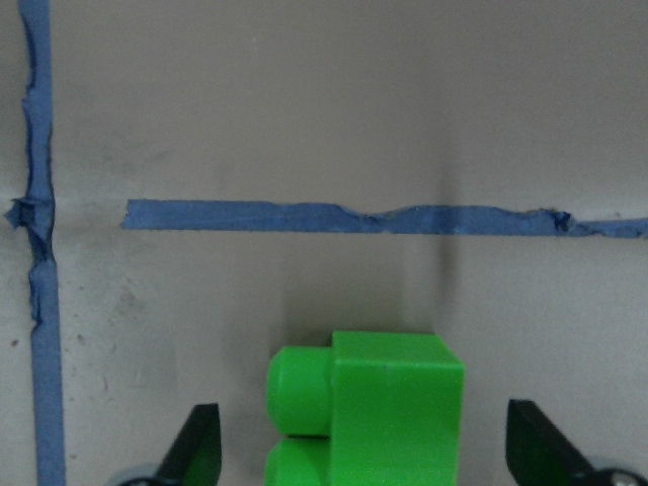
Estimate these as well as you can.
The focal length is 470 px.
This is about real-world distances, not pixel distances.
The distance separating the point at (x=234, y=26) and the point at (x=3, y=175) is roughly 93 mm.
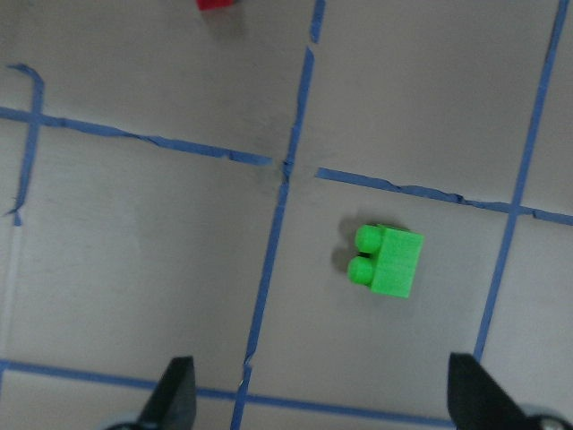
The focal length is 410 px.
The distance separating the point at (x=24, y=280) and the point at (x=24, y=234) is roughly 46 mm.
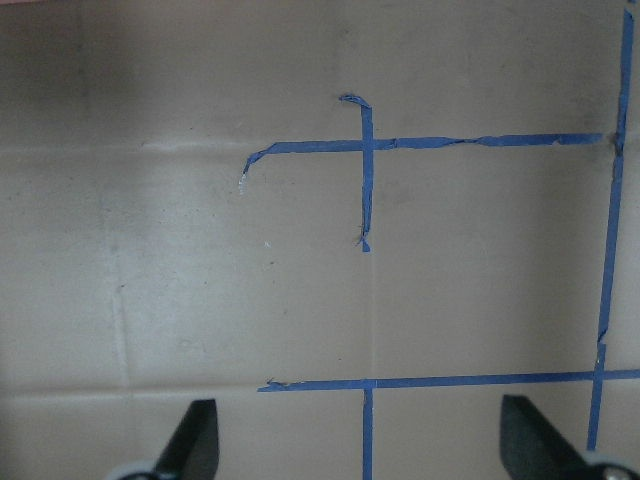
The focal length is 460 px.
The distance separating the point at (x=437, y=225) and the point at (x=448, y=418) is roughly 208 mm.
